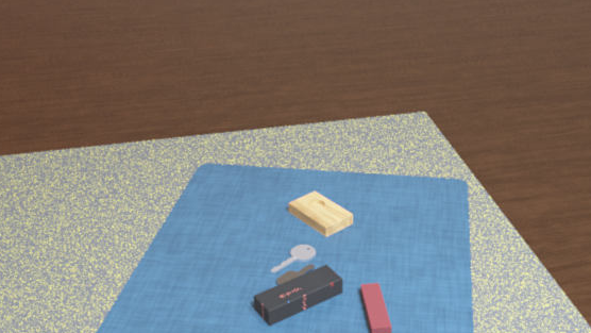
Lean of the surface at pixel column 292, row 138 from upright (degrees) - 90°
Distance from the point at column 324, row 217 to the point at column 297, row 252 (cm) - 5.8 centimeters
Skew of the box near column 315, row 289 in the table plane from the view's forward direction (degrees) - 59°
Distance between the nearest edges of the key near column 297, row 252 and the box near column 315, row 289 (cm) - 3.5 centimeters
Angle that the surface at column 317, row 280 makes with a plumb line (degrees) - 90°
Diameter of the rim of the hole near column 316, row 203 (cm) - 1.9 centimeters
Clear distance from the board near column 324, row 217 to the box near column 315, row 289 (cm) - 7.1 centimeters
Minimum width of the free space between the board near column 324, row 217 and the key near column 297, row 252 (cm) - 2.6 centimeters
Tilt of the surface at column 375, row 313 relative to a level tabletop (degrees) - 0°
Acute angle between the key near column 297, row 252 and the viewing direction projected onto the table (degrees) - 48°
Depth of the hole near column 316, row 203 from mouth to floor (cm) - 0.4 centimeters
